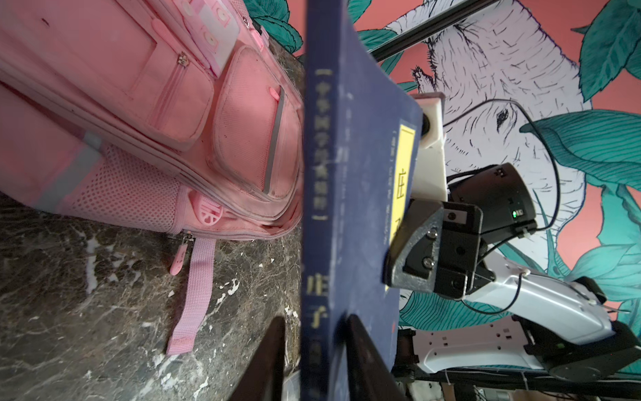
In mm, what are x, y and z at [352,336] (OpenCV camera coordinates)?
(11, 44, 81)

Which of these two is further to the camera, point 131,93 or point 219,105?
point 219,105

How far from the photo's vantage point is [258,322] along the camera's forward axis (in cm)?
31.9

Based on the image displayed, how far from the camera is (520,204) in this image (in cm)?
21.8

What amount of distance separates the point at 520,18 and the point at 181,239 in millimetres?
941

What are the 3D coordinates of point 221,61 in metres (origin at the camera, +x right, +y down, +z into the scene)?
(-0.130, -0.171, 0.294)

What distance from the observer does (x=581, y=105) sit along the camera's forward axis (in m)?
0.605

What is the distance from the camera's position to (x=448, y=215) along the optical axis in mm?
180

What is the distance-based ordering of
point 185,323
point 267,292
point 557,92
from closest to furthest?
1. point 185,323
2. point 267,292
3. point 557,92

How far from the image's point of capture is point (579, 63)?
0.598m

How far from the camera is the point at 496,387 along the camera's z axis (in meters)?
0.702

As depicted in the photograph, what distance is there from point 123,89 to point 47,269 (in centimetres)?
13.7

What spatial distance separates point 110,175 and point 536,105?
912 millimetres

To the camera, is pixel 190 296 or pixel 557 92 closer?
pixel 190 296

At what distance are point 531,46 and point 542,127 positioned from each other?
20.7 centimetres

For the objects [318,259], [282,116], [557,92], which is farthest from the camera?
[557,92]

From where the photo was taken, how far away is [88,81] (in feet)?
0.522

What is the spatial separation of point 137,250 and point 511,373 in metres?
0.985

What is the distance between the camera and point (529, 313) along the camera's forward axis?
1.053 feet

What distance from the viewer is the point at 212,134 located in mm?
254

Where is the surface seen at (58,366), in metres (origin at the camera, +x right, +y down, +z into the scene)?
(-0.178, 0.105, 0.153)

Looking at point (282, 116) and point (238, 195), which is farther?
point (282, 116)

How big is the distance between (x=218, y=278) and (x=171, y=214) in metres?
0.101
